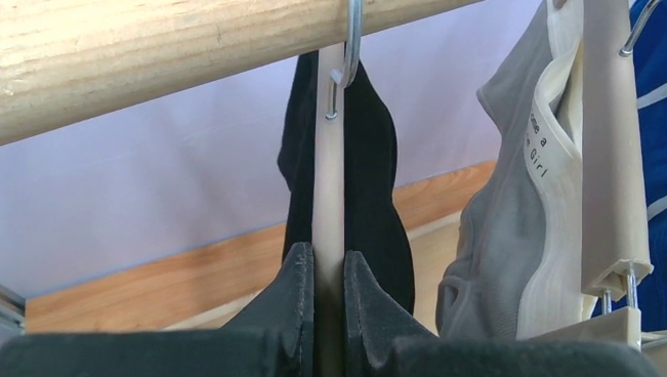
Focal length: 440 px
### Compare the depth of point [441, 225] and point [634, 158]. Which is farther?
Point [441, 225].

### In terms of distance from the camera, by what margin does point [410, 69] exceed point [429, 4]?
0.425 m.

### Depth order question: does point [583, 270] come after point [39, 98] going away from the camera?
Yes.

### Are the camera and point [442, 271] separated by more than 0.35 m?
Yes.

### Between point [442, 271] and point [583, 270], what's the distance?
0.510 m.

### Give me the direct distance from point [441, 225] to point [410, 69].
0.235 m.

